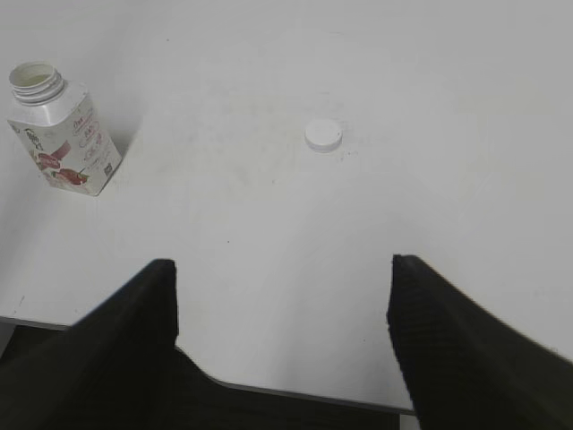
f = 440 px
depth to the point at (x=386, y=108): 502 mm
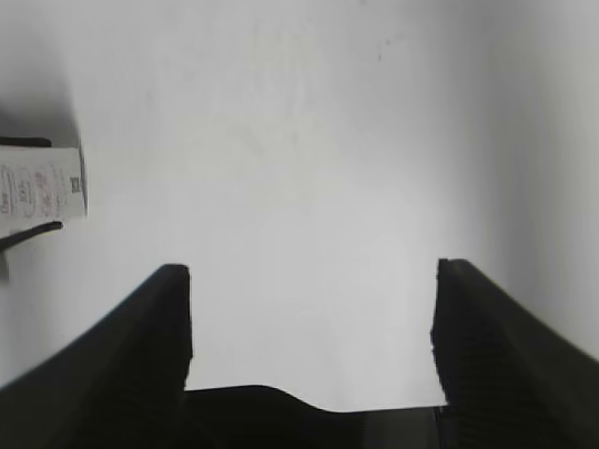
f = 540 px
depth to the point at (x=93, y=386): 77 mm
